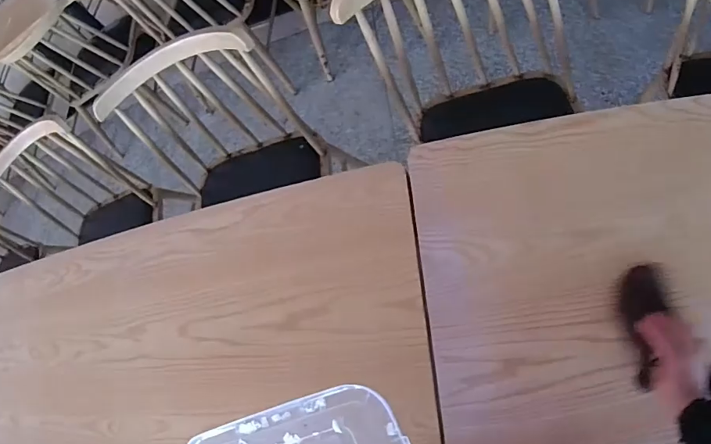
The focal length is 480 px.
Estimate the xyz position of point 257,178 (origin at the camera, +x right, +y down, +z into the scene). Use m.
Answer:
(-0.265, -0.117, 1.282)

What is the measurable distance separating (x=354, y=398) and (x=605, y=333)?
1.153 feet

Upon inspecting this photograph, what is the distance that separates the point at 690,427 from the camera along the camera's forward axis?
44.1cm

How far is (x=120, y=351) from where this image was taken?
0.868 m

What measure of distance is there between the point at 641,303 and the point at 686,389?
0.138 meters

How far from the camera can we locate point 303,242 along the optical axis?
79.8 centimetres

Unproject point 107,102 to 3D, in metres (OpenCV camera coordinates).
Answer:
(-0.588, -0.283, 1.002)

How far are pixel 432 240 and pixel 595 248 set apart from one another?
244mm

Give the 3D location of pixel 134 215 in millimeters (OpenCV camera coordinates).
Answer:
(-720, -26, 1448)

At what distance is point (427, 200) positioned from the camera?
28.96 inches

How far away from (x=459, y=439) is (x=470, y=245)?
11.18 inches

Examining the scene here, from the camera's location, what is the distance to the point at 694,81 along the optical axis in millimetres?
1292

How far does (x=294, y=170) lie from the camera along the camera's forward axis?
125.2 centimetres

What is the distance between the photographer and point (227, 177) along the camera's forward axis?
4.347 feet

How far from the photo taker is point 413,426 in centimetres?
64.5

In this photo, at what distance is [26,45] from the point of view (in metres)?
1.507
